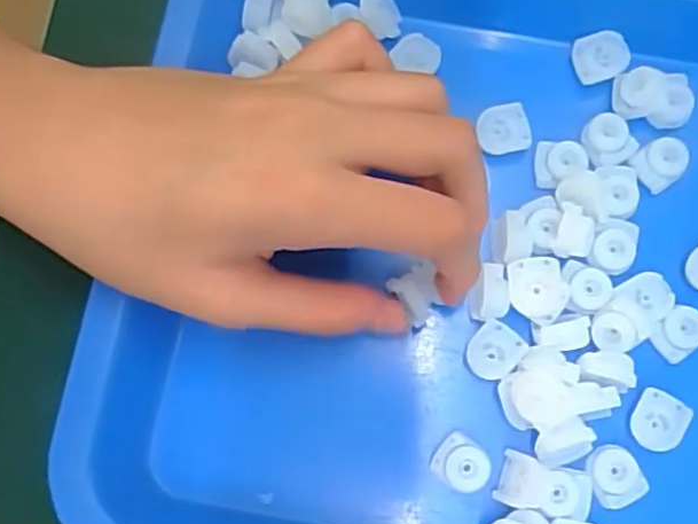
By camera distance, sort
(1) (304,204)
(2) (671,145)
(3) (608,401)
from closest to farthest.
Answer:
(1) (304,204)
(3) (608,401)
(2) (671,145)

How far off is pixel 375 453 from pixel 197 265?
0.089m

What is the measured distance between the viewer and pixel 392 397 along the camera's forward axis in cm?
23.8

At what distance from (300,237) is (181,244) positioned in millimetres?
32

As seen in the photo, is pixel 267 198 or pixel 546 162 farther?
pixel 546 162

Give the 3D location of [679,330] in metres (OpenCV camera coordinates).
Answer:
(0.110, 0.023, 0.229)

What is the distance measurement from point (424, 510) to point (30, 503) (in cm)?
12.9

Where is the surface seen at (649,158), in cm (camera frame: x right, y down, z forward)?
(10.6, -3.6, 24.4)

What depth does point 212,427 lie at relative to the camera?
0.237 meters

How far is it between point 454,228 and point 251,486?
0.361ft

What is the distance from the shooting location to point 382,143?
199mm

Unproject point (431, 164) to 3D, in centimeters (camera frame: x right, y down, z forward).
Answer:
(2.4, -2.8, 20.3)

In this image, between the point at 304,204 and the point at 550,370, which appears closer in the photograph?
the point at 304,204

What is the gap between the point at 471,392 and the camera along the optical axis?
236 millimetres

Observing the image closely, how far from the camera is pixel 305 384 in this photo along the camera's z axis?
24.1 cm

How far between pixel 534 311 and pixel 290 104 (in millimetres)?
102

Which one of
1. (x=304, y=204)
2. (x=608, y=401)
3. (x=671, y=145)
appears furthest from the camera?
(x=671, y=145)

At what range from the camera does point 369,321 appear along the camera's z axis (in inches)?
8.85

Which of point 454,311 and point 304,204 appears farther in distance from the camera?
point 454,311

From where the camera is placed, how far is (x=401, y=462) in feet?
0.771

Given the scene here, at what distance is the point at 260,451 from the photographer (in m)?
0.237

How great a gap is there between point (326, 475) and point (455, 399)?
0.163 ft

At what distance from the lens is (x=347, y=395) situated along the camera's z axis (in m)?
0.240
